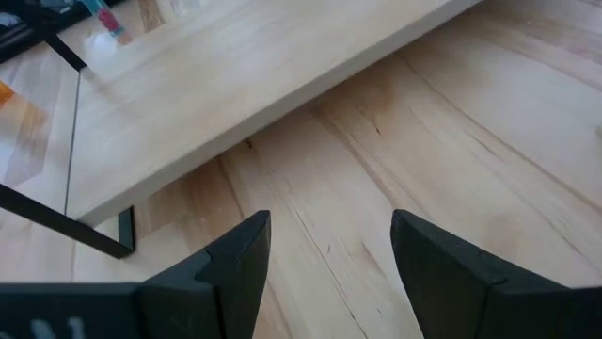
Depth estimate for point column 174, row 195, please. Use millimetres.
Around 226 mm.
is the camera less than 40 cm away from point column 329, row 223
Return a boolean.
true
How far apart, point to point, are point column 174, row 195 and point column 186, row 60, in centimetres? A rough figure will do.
Just about 11 cm.
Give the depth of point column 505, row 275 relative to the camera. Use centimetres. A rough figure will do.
Roughly 6 cm from the viewpoint.
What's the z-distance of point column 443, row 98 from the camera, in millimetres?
The depth is 203 mm.
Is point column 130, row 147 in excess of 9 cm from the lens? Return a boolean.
true
